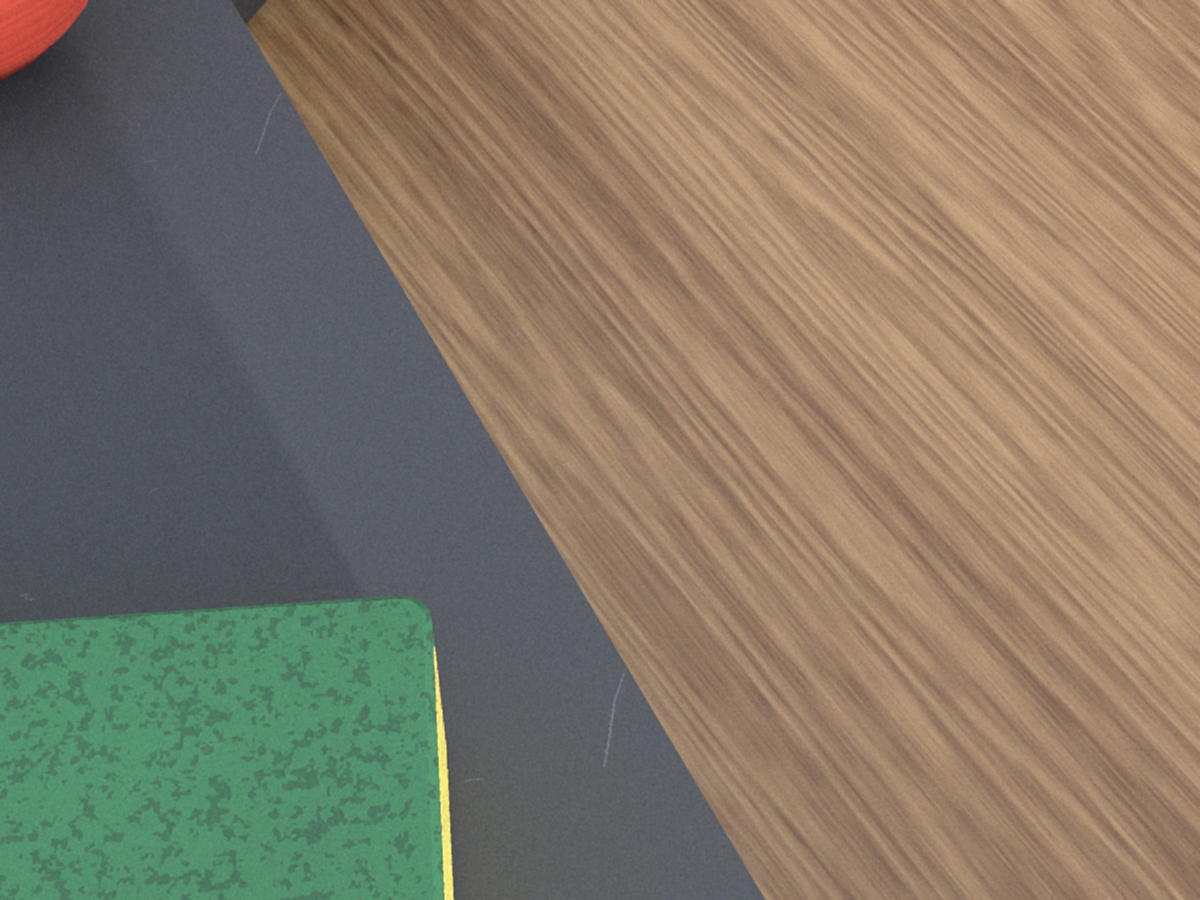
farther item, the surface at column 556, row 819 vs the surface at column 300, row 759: the surface at column 556, row 819
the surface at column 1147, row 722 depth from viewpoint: 17.8 inches
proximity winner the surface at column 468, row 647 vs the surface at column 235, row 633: the surface at column 235, row 633
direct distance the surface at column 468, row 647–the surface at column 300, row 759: 2.2 inches
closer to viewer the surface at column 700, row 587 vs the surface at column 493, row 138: the surface at column 700, row 587
